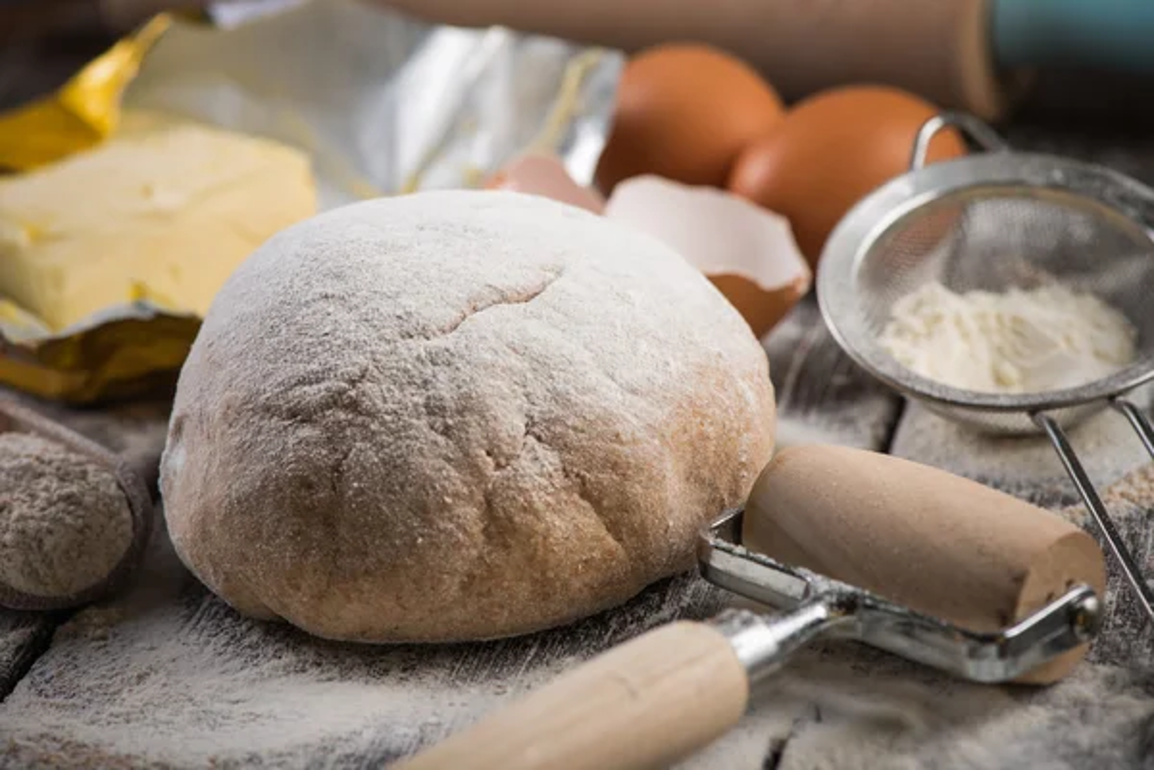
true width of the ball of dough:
12.9 centimeters.
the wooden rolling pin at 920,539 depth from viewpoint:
41.2 centimeters.
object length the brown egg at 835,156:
5.8 centimeters.
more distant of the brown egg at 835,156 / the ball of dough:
The brown egg.
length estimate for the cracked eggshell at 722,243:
5.7 centimeters.
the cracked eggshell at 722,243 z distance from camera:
54.4 centimeters.
